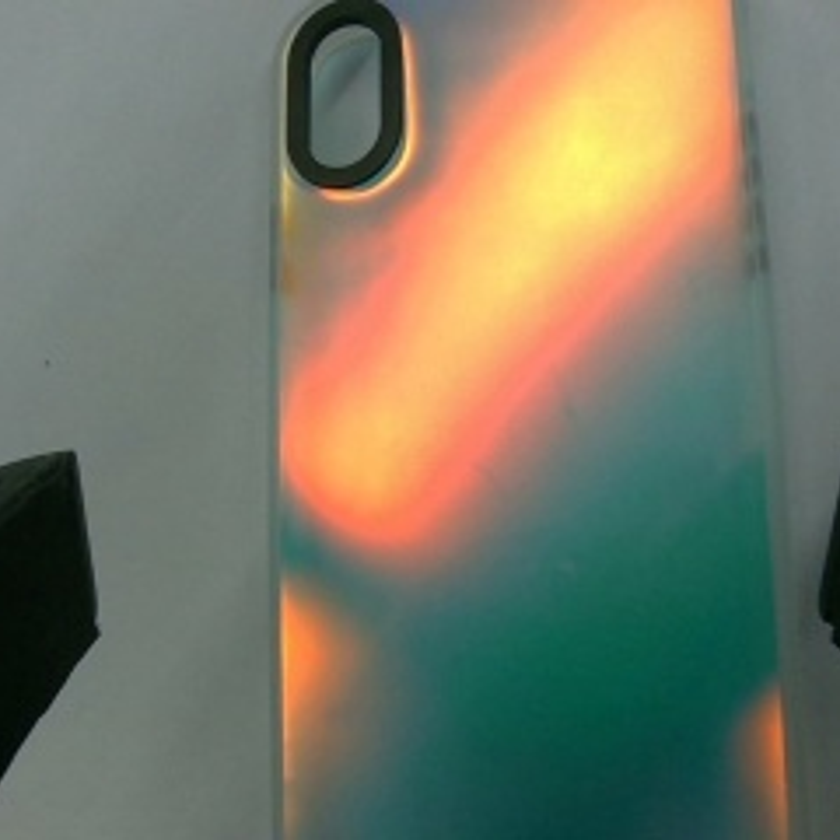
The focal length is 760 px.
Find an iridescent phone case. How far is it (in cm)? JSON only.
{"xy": [526, 673], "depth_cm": 9.9}
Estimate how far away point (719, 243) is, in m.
0.116
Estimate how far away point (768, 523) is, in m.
0.108
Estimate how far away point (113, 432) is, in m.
0.143
